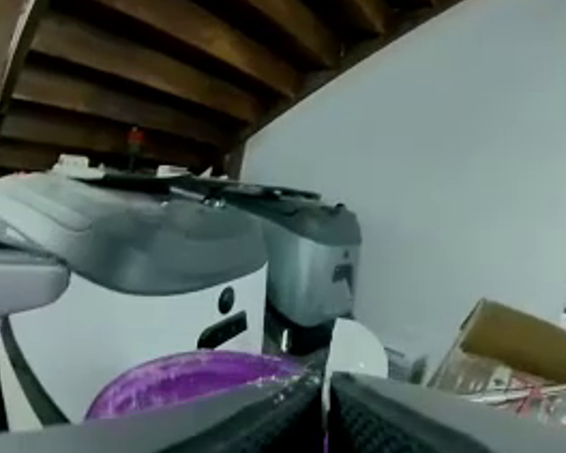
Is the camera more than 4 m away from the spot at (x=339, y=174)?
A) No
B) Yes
A
